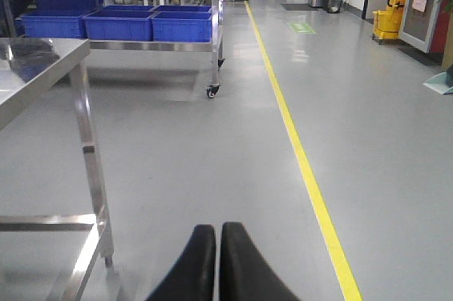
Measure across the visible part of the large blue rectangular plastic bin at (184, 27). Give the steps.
Real size ≈ 39.9 cm
Edge pixels: (153, 27), (211, 27)
Size in pixels = 211 - 153 = 58 px
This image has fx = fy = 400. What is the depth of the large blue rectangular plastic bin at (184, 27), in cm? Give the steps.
Distance = focal length * real size / size in pixels = 400 * 39.9 / 58 = 275.2 cm
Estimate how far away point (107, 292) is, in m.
1.284
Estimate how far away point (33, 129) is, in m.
2.376
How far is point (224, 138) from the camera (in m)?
2.310
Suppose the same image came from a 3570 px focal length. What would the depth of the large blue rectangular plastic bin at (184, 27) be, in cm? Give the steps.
Distance = focal length * real size / size in pixels = 3570 * 39.9 / 58 = 2455.9 cm
